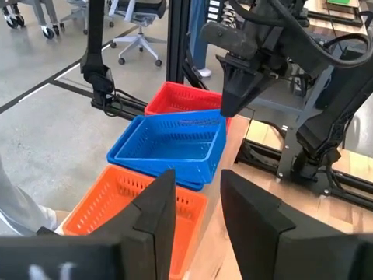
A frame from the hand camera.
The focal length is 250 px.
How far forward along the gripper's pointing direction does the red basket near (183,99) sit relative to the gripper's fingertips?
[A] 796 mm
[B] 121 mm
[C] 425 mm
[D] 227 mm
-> C
